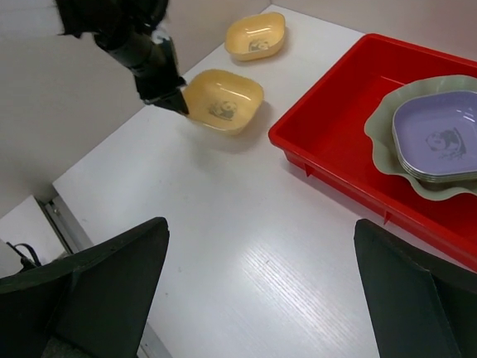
Fingertips to the lavender plate at pixel (451, 136): how far? [mm]
=> Straight-line range from the fingertips to the lavender plate at pixel (451, 136): 446 mm.
